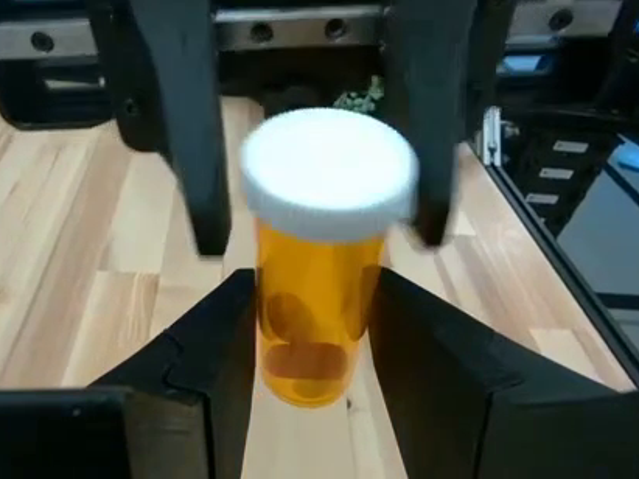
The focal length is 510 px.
How much distance separates the camera from the ribbed white cap located at x=330, y=165? A rough figure will do.
8 cm.
Looking at the ribbed white cap located at x=330, y=165, how wide is it? A rough figure will do.
3 cm.
